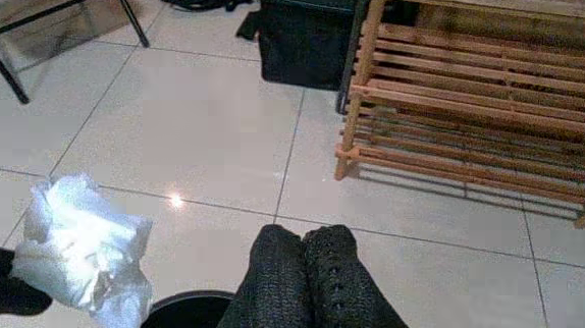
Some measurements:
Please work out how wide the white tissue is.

Approximately 2.5 in.

